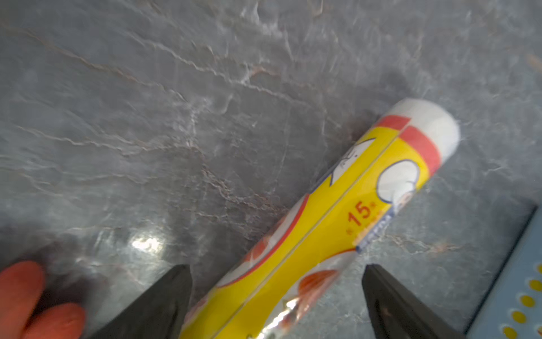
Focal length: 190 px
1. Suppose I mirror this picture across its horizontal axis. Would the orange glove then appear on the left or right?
left
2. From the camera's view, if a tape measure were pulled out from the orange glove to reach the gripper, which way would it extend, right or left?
right
